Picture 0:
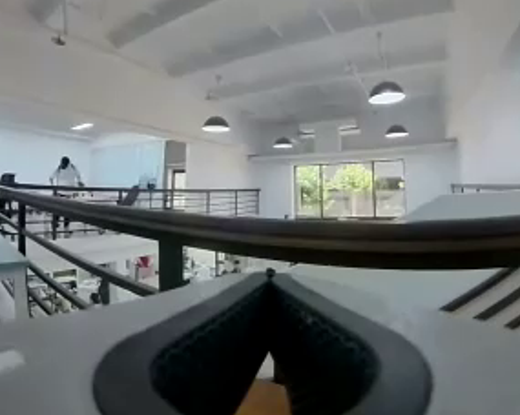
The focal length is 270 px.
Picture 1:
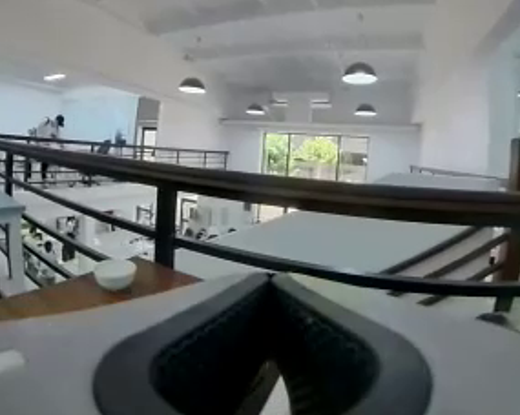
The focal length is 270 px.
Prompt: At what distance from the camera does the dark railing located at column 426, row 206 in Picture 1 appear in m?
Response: Somewhere near 0.57 metres.

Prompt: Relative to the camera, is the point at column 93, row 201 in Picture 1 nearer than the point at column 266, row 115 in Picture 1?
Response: Yes

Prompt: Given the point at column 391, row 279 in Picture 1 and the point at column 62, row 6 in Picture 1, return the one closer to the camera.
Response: It's the point at column 391, row 279 in Picture 1.

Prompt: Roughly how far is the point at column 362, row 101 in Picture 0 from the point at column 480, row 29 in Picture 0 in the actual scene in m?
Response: They're about 3.53 metres apart.

